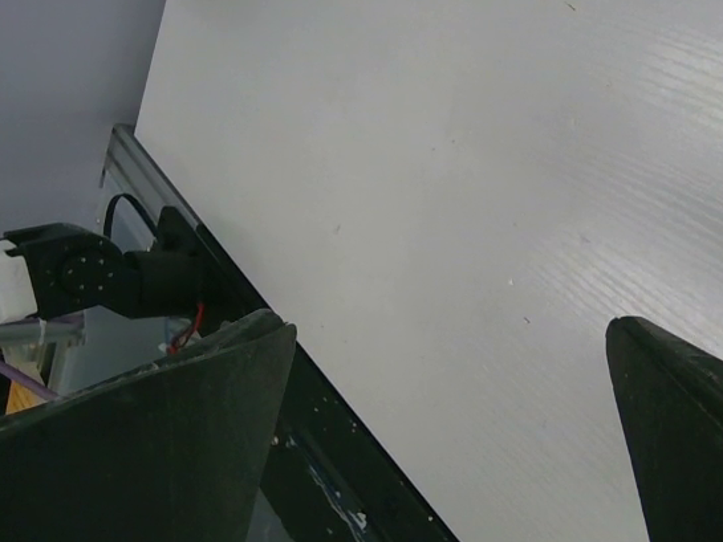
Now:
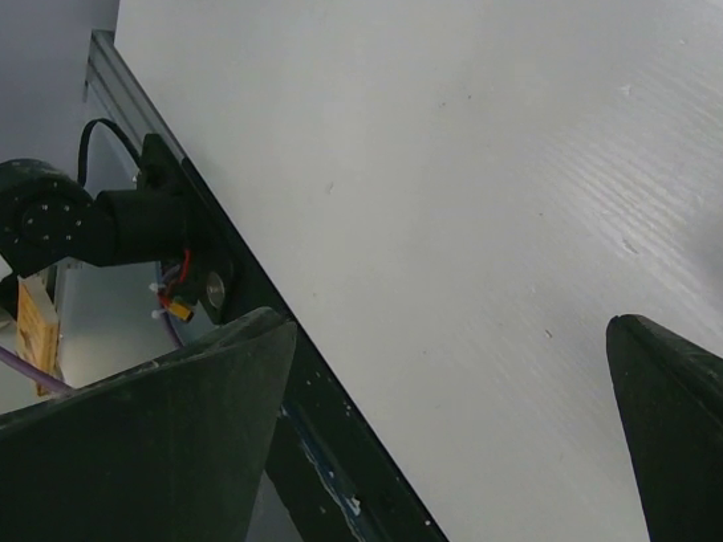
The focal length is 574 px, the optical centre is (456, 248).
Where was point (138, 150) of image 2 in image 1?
[155, 222]
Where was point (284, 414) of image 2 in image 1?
[292, 443]
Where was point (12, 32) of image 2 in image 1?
[44, 126]
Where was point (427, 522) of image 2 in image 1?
[430, 518]
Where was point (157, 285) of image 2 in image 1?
[165, 345]
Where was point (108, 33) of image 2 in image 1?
[128, 126]
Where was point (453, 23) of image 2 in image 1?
[438, 87]
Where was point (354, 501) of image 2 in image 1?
[360, 515]
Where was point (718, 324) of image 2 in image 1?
[654, 286]
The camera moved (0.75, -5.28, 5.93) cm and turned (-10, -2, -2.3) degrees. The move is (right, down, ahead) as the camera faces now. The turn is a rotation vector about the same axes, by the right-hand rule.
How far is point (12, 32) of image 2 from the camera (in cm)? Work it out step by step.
In image 1: (44, 126)
Lens distortion: too large to triangulate
Depth: about 59.8 cm
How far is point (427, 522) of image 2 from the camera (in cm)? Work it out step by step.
In image 1: (430, 518)
Lens distortion: small
Without the rotation = (430, 518) rotated by (10, 2, 2.3) degrees = (443, 403)
Shift in y = 403 - 522 = -119 px
Pixels from centre = 403 - 248 = 155 px
Depth = (focal length * move down - pixels from centre * move ahead) / shift = (574 * (-5.28) - 155 * 5.93) / (-119) = (-3030.72 - 919.15) / (-119) = -3949.87 / (-119) = 33.2 cm
